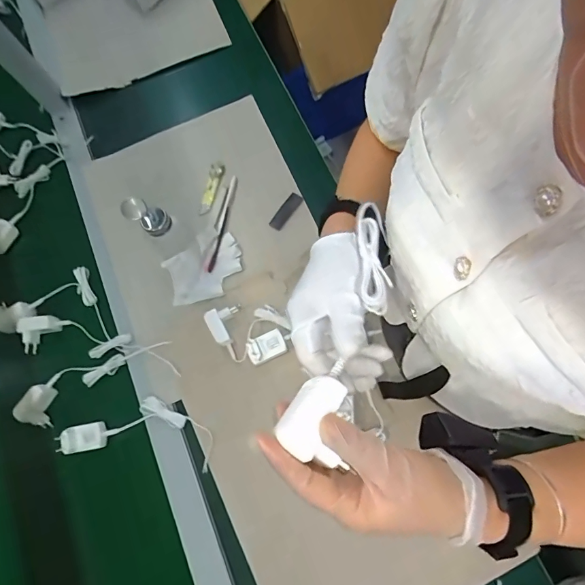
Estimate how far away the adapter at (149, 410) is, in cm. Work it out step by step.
Endpoints: (63, 430), (213, 448)
Physical size ≈ 23.2 cm
Size in the image = sqrt((213 - 63)^2 + (448 - 430)^2) = 151 px
Focal length ≈ 400 px
Depth = focal length * physical size / size in the image = 400 * 23.2 / 151 = 61.5 cm
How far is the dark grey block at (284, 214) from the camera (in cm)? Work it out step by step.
Endpoints: (299, 195), (272, 228)
Physical size ≈ 7.6 cm
Size in the image = sqrt((299 - 272)^2 + (228 - 195)^2) = 43 px
Depth = focal length * physical size / size in the image = 400 * 7.6 / 43 = 70.7 cm
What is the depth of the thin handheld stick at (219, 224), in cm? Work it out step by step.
Endpoints: (233, 176), (207, 272)
Physical size ≈ 17.4 cm
Size in the image = sqrt((233 - 207)^2 + (272 - 176)^2) = 99 px
Depth = focal length * physical size / size in the image = 400 * 17.4 / 99 = 70.3 cm
